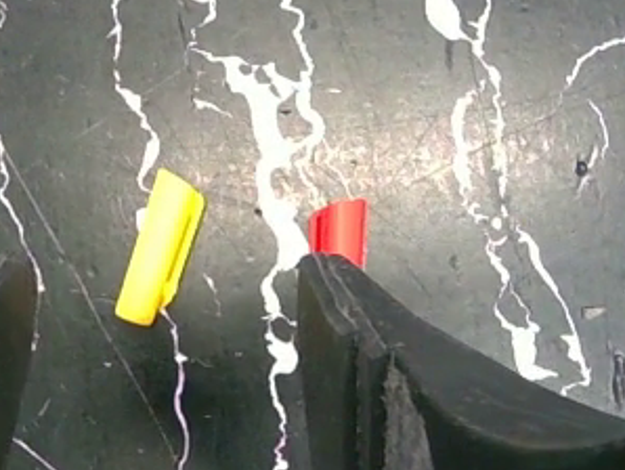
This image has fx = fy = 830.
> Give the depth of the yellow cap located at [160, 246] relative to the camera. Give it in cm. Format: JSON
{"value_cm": 22.1}
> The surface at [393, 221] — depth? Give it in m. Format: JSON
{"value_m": 0.233}
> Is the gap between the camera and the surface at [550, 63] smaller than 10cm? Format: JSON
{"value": false}
